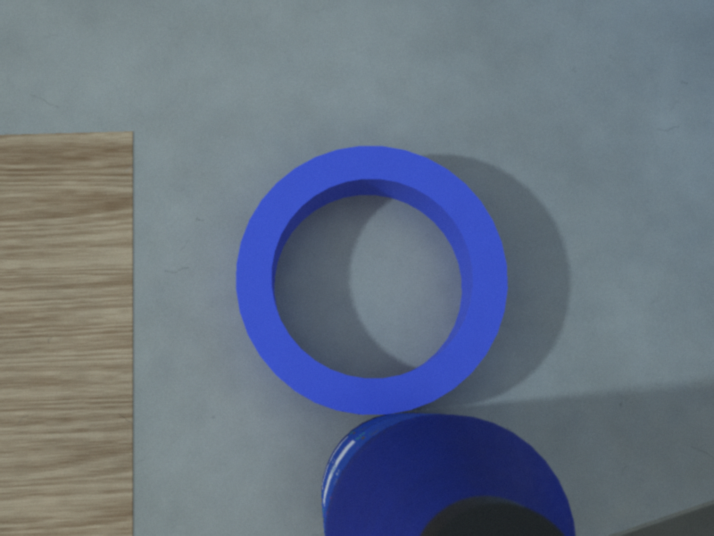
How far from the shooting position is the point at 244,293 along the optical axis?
304mm

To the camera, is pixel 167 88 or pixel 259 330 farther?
pixel 167 88

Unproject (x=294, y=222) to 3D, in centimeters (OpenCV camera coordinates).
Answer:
(-2.5, -1.8, 32.2)

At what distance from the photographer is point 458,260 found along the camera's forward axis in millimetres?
333

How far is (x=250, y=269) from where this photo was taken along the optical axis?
0.306m

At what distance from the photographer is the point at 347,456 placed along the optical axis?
0.752ft

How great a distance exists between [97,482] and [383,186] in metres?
0.158

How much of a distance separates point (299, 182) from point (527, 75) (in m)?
0.114

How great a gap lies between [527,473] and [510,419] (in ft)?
0.460

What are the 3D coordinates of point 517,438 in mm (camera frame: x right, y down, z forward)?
(39, 42, 202)

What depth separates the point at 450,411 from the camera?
1.064 ft

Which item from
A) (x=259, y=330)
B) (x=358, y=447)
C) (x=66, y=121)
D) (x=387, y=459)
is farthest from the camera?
(x=66, y=121)

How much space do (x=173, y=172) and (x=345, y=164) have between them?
2.90 inches

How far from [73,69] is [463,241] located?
0.176 meters

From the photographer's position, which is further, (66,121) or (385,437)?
(66,121)

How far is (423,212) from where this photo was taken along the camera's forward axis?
13.22 inches

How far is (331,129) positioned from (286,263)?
6.0cm

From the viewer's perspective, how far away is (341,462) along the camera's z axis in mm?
238

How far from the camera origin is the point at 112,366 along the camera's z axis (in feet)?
1.050

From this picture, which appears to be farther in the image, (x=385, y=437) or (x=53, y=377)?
(x=53, y=377)

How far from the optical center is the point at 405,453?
0.624ft

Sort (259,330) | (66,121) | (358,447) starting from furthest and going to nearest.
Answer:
(66,121) → (259,330) → (358,447)

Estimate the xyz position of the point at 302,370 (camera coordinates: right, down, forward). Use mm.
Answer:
(-20, 37, 300)
